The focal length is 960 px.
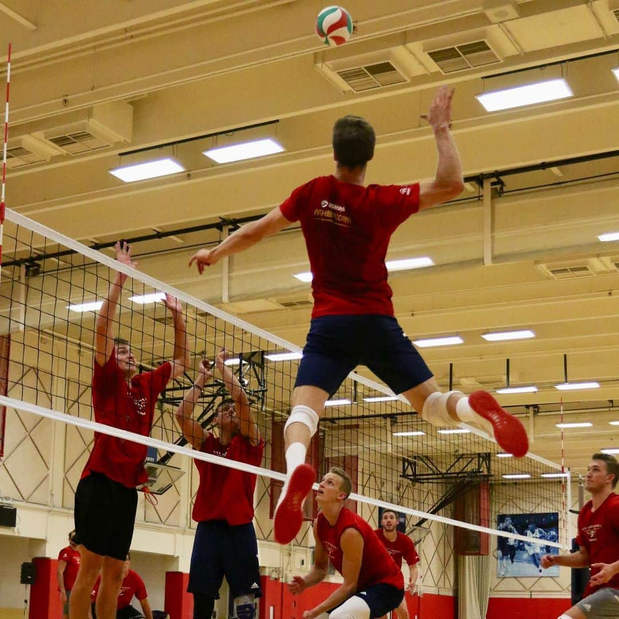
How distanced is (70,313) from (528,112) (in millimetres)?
8329

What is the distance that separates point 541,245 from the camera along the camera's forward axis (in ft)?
37.6

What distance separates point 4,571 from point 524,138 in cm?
1334

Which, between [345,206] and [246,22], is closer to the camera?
[345,206]

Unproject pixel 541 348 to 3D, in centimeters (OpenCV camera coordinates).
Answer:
(452, 75, 1869)

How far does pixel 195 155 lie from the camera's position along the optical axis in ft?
37.4

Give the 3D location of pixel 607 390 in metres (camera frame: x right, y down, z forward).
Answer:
(6.82, 1.84, 21.95)

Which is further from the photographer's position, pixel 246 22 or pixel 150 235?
pixel 150 235

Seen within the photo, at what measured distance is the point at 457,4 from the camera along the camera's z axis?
7891 mm

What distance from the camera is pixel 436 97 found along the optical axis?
4289 millimetres

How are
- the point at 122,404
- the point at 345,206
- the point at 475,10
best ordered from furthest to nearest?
the point at 475,10
the point at 122,404
the point at 345,206

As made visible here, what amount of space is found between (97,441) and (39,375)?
13920mm

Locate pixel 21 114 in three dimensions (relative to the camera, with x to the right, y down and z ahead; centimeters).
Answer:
(-297, -200, 989)

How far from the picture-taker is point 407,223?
41.4 feet

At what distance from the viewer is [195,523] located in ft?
74.3

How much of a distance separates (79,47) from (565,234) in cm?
593

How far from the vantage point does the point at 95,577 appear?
588cm

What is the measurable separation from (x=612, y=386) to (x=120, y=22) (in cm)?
1628

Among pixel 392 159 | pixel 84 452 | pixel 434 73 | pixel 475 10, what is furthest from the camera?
pixel 84 452

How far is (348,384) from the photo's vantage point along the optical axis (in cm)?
2058

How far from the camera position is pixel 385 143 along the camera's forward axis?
10.2 meters

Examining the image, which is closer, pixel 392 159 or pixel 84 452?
pixel 392 159

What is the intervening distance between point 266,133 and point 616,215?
4219 millimetres
